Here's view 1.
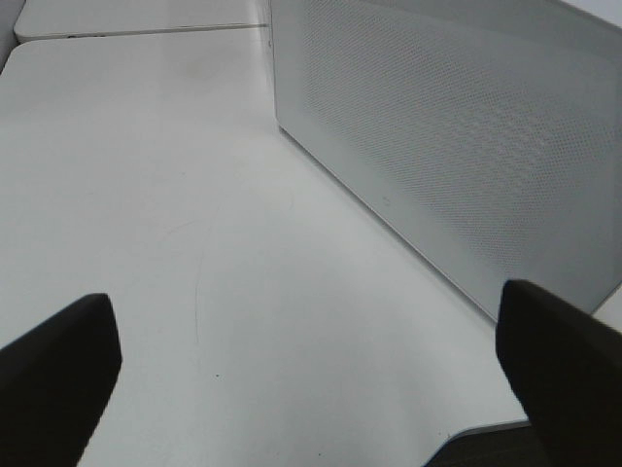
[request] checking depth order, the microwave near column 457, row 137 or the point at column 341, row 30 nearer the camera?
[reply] The microwave near column 457, row 137.
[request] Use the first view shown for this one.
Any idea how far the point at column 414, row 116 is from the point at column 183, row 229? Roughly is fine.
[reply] 24 cm.
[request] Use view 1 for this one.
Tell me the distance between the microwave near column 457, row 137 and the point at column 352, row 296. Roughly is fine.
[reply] 16 cm.
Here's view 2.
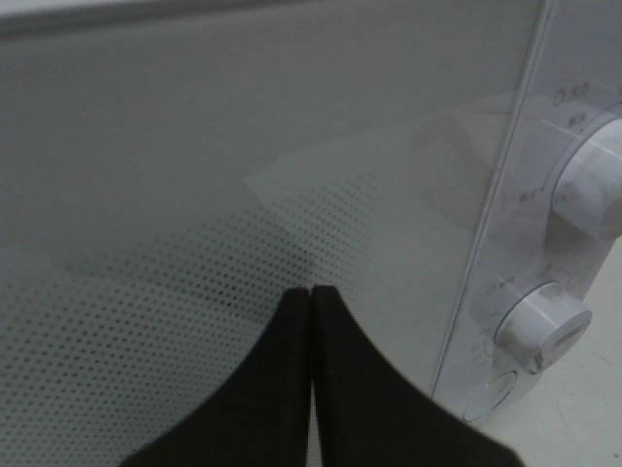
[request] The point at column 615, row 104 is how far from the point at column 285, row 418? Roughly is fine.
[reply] 18 cm.
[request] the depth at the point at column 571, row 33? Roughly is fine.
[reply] 15 cm.
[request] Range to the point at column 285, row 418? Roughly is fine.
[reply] 7 cm.
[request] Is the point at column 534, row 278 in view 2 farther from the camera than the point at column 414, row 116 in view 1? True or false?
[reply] False.
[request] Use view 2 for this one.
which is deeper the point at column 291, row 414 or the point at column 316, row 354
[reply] The point at column 316, row 354.
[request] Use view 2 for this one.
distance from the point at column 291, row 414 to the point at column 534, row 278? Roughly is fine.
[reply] 20 cm.
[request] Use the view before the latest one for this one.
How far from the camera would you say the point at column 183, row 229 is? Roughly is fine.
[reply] 45 cm.
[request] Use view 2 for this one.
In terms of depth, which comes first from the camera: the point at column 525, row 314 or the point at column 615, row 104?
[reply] The point at column 615, row 104.
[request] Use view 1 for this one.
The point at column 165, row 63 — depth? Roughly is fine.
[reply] 63 cm.
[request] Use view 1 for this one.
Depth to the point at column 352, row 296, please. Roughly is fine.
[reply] 41 cm.
